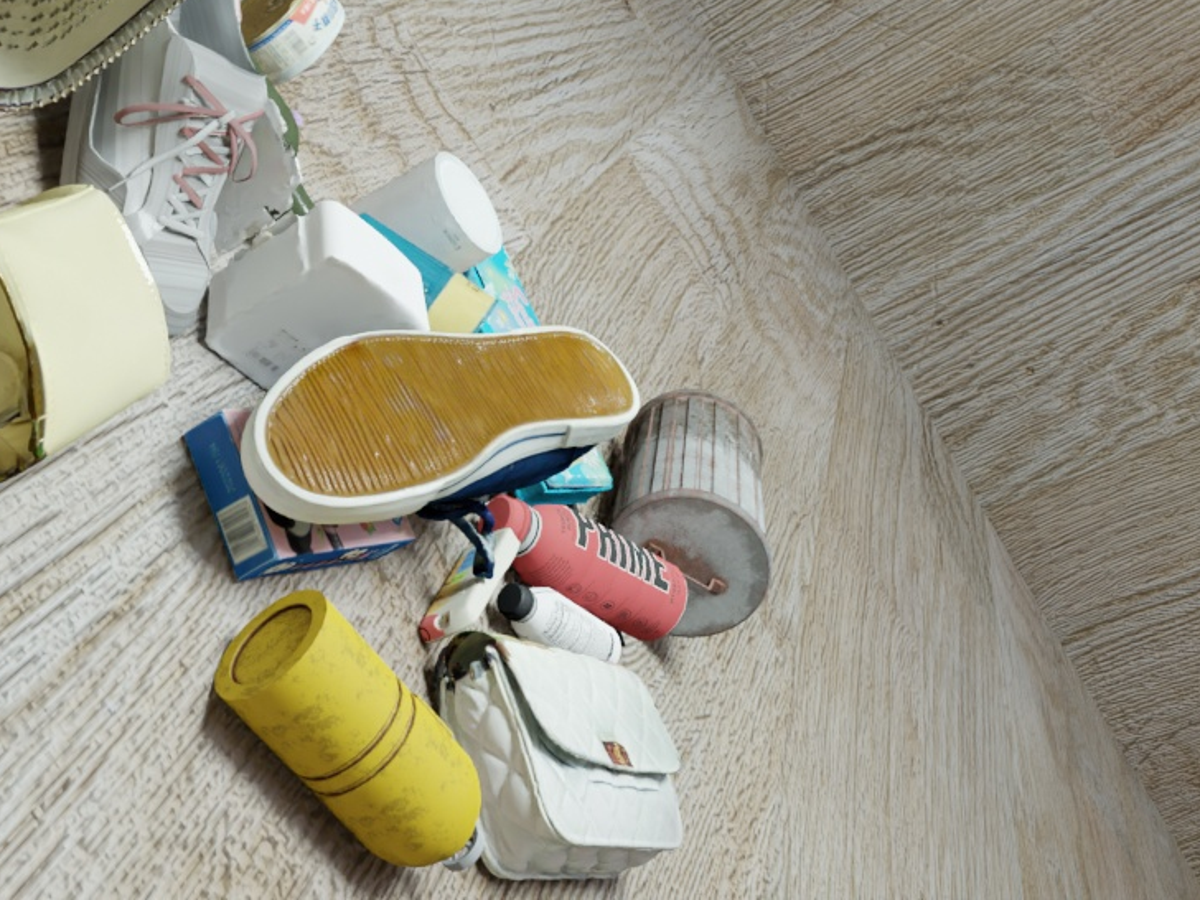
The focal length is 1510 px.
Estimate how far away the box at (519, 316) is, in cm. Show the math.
Edge pixels: (464, 271), (575, 505)
Real size across the view ≈ 20.0 cm
Apparent size = √((575 - 464)² + (505 - 271)²) = 259 px
Distance from the camera = focal length × real size / apparent size = 1510 × 20.0 / 259 = 116.6 cm
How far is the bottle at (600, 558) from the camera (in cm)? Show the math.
Edge pixels: (488, 509), (685, 609)
Real size across the view ≈ 15.8 cm
Apparent size = √((685 - 488)² + (609 - 509)²) = 221 px
Distance from the camera = focal length × real size / apparent size = 1510 × 15.8 / 221 = 108.0 cm
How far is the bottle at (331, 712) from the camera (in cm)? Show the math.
Edge pixels: (245, 625), (465, 850)
Real size across the view ≈ 15.8 cm
Apparent size = √((465 - 245)² + (850 - 625)²) = 315 px
Distance from the camera = focal length × real size / apparent size = 1510 × 15.8 / 315 = 75.7 cm
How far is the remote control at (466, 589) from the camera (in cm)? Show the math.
Edge pixels: (502, 528), (428, 646)
Real size across the view ≈ 8.9 cm
Apparent size = √((502 - 428)² + (646 - 528)²) = 139 px
Distance from the camera = focal length × real size / apparent size = 1510 × 8.9 / 139 = 96.7 cm
